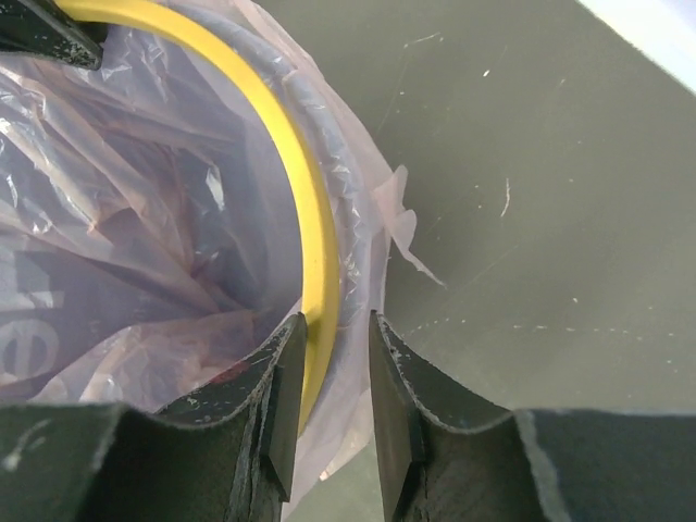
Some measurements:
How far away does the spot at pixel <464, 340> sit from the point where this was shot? around 16.9 in
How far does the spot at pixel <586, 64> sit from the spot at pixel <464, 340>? around 12.2 in
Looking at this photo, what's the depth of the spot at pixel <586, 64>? around 17.1 in
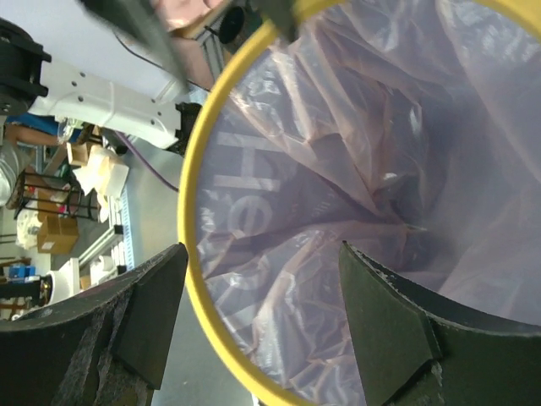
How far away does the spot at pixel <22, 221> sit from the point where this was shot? around 125.2 in
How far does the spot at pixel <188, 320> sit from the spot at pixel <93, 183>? around 19.9 in
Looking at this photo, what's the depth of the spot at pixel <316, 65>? around 8.8 in
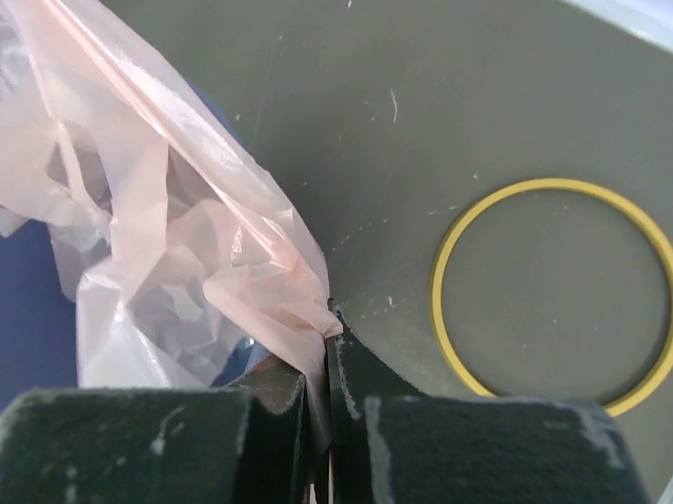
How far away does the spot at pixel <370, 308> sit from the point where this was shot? around 17.5 in
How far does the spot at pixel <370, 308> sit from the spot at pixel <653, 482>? around 12.9 in
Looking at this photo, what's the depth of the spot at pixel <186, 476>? around 1.2 in
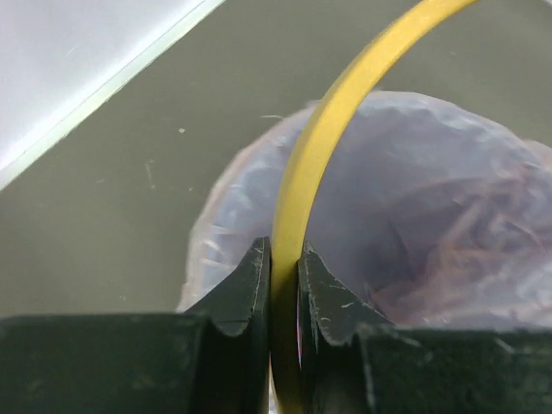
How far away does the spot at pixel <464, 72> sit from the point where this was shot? around 21.7 in
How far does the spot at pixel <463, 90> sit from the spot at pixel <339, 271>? around 13.2 in
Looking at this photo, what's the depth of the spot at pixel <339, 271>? around 17.4 in
